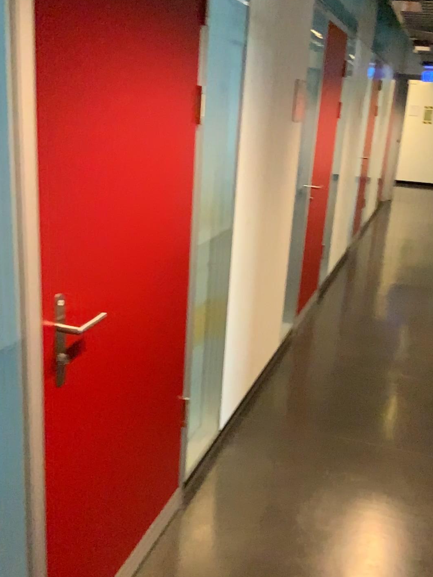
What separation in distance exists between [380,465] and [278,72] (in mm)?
1933

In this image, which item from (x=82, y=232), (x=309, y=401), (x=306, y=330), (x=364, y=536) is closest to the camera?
(x=82, y=232)

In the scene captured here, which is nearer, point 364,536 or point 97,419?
point 97,419

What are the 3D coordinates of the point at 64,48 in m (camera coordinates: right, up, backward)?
(-0.31, 0.49, -1.38)

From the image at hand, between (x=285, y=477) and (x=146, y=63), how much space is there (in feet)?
6.18

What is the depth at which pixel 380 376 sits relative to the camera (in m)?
4.02

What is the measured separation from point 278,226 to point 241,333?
0.70 metres

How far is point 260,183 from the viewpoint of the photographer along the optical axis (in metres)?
3.11

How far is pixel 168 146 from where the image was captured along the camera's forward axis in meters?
2.00

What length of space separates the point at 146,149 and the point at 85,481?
930mm

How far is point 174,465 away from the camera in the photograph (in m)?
2.50

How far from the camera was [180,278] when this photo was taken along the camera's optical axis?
2262 millimetres

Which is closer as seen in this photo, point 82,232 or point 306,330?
point 82,232

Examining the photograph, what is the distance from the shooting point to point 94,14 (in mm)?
1474

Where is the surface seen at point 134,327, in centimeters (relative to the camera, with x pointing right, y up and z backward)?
(-24, -12, -196)

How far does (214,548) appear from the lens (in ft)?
7.84

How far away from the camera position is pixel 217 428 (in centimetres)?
314

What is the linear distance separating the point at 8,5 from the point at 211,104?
114 centimetres

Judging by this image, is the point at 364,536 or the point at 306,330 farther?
the point at 306,330

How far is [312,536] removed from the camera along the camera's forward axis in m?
2.48

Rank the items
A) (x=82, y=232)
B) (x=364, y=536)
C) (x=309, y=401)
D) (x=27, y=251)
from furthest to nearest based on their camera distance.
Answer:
(x=309, y=401) > (x=364, y=536) > (x=82, y=232) > (x=27, y=251)

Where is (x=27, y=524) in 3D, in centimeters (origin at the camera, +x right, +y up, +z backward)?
(-45, -56, -156)

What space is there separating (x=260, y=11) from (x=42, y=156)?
1.75 m
